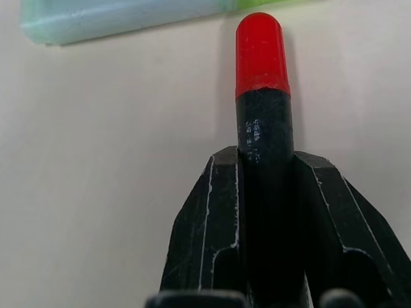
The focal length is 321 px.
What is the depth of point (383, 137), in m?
0.11
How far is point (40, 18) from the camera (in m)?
0.12
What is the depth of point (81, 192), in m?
0.11
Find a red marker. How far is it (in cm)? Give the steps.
Pixel: (260, 60)
Edge pixels: (256, 14), (276, 303)
Size in pixels = √((276 − 256)² + (303 − 14)²) = 290 px
Real size ≈ 8.7 cm
Distance from the camera = focal length × real size ÷ size in pixels = 321 × 8.7 ÷ 290 = 9.6 cm
